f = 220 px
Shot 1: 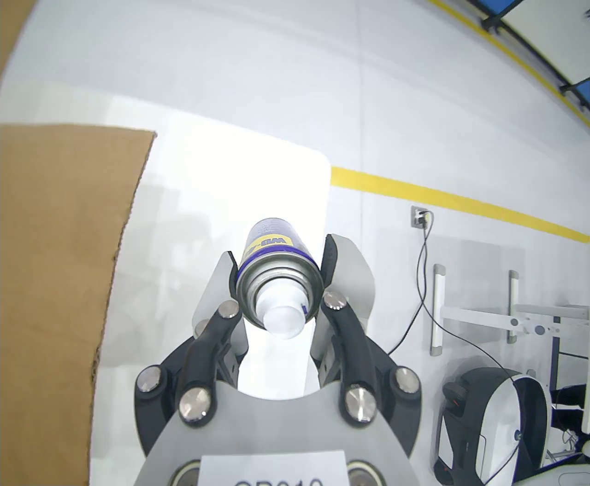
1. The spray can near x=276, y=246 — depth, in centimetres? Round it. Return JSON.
{"result_cm": 11}
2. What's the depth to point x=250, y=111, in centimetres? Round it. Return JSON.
{"result_cm": 93}
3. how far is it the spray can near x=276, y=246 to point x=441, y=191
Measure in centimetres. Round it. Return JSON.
{"result_cm": 144}
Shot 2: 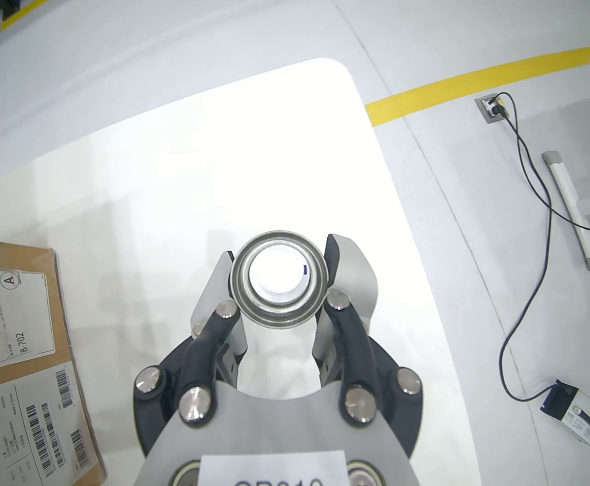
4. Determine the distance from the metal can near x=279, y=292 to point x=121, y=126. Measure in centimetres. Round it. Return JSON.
{"result_cm": 27}
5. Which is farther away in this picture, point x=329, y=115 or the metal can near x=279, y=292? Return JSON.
{"result": "point x=329, y=115"}
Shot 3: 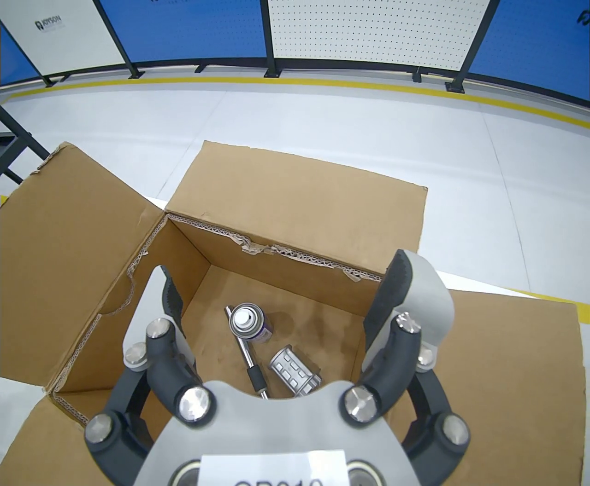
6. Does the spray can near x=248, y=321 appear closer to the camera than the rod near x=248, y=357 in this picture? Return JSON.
{"result": true}
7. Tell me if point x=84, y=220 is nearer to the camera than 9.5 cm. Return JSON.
{"result": false}
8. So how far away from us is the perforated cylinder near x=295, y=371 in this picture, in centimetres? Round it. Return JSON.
{"result_cm": 28}
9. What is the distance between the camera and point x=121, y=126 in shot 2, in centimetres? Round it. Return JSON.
{"result_cm": 23}
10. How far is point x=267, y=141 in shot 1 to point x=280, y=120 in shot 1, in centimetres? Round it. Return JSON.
{"result_cm": 76}
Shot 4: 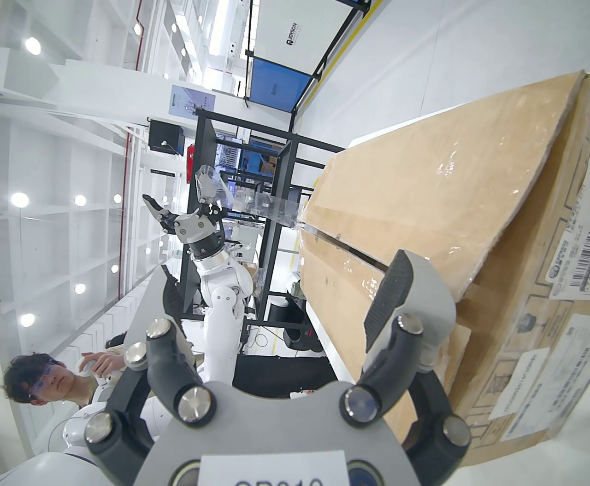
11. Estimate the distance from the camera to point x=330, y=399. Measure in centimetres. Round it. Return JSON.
{"result_cm": 6}
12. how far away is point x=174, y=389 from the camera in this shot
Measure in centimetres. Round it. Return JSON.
{"result_cm": 6}
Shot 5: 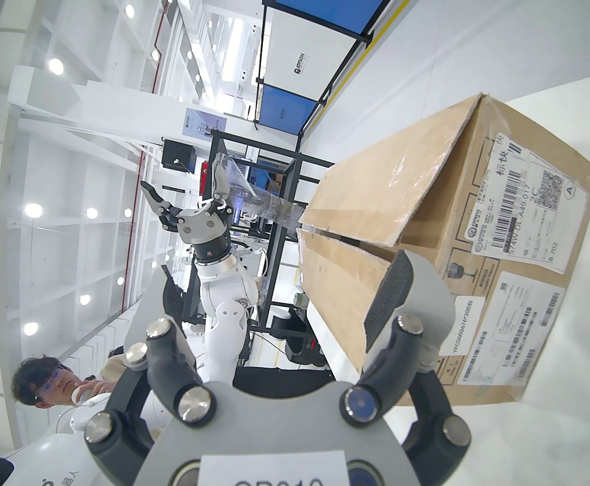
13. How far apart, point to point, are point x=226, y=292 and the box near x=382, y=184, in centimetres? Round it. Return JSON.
{"result_cm": 32}
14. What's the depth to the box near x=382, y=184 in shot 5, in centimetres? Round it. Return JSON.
{"result_cm": 20}
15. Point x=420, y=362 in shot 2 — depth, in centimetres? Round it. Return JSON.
{"result_cm": 19}
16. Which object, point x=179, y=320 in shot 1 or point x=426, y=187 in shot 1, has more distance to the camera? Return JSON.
{"result": "point x=426, y=187 in shot 1"}
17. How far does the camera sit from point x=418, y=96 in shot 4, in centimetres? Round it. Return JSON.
{"result_cm": 120}
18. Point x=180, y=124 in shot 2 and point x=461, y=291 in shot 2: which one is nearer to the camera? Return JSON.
{"result": "point x=180, y=124 in shot 2"}
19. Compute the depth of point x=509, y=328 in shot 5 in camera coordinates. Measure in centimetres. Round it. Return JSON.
{"result_cm": 18}
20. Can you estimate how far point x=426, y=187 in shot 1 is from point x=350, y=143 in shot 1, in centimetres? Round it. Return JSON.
{"result_cm": 50}
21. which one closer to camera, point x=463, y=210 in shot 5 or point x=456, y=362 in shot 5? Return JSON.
{"result": "point x=463, y=210 in shot 5"}
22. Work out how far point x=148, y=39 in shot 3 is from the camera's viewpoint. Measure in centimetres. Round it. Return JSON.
{"result_cm": 178}
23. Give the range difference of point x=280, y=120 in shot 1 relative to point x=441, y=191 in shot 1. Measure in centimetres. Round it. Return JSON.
{"result_cm": -22}
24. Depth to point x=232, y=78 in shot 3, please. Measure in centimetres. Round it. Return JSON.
{"result_cm": 186}
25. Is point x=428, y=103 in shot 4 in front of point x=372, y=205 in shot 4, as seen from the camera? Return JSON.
{"result": false}
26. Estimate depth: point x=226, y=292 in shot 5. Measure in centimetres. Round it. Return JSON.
{"result_cm": 41}
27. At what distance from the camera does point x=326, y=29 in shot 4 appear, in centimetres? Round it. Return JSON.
{"result_cm": 224}
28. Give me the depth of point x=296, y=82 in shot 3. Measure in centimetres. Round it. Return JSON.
{"result_cm": 177}
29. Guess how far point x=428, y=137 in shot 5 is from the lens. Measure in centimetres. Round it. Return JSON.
{"result_cm": 17}
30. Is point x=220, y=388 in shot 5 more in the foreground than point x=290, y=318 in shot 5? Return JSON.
{"result": true}
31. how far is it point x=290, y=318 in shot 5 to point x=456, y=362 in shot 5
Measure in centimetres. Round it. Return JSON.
{"result_cm": 133}
